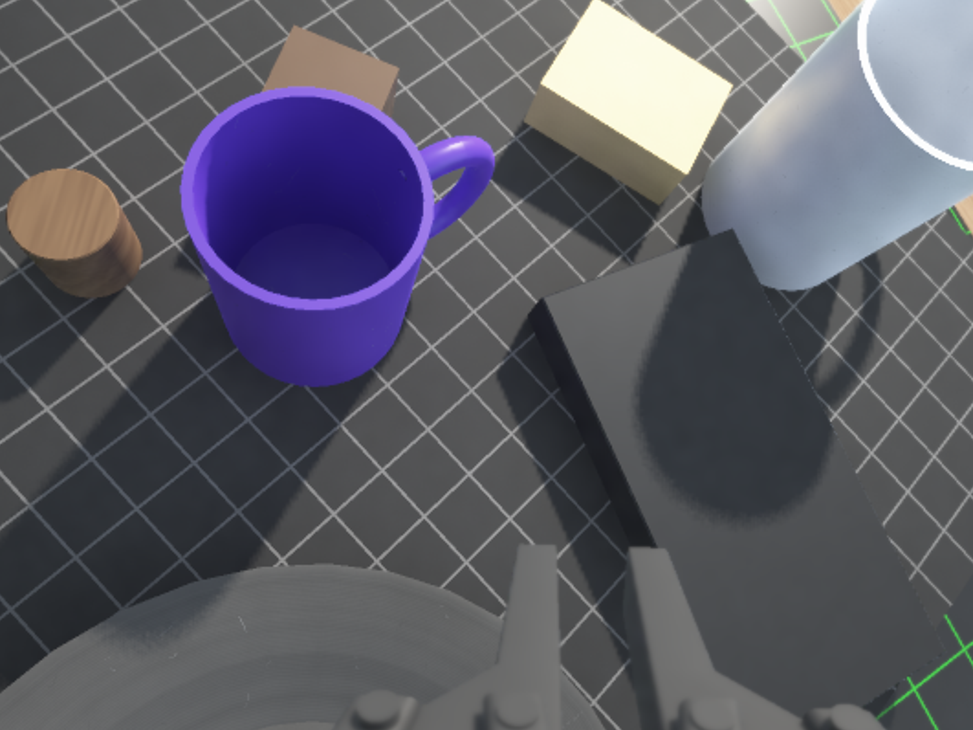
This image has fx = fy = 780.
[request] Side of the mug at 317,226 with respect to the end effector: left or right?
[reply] Left
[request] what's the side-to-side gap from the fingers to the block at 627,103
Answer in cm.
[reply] Right 2.9 centimeters
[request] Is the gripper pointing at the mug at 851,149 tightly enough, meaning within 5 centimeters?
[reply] Nope
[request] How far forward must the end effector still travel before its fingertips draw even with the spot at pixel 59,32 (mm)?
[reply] 228 millimeters
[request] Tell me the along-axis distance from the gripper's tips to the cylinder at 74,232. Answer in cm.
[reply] 14.9 centimeters
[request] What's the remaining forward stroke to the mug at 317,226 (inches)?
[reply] 8.1 inches
